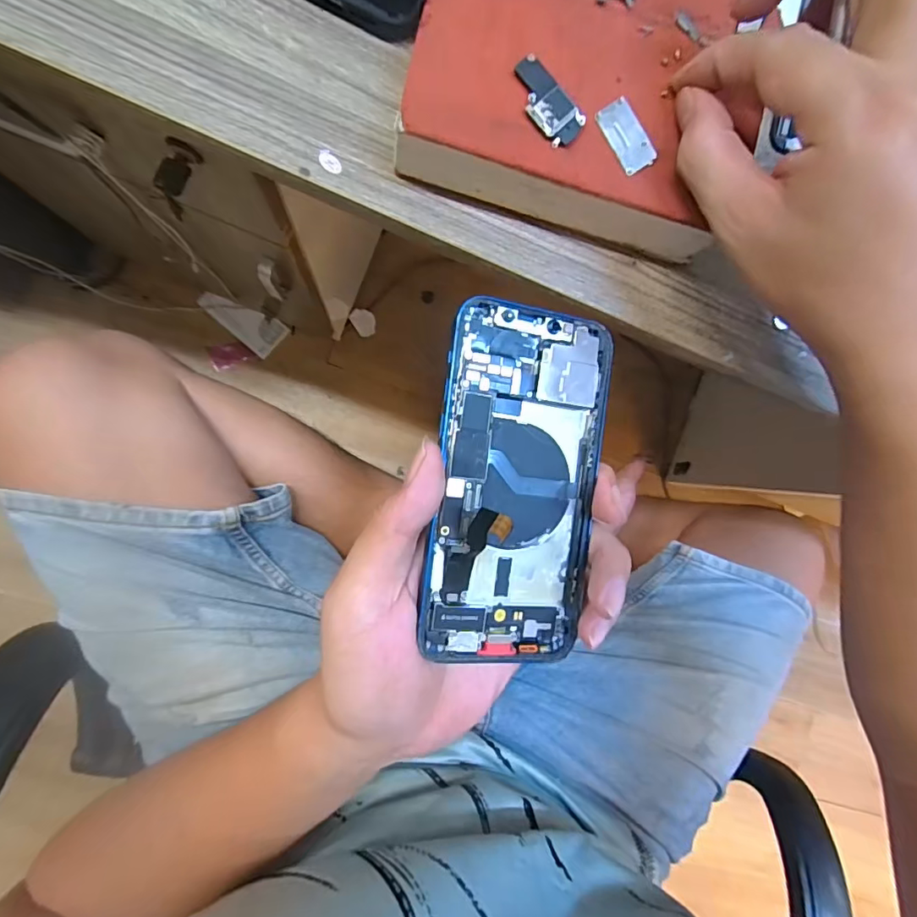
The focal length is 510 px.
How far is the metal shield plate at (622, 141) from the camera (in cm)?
22.7
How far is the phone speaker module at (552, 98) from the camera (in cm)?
22.2
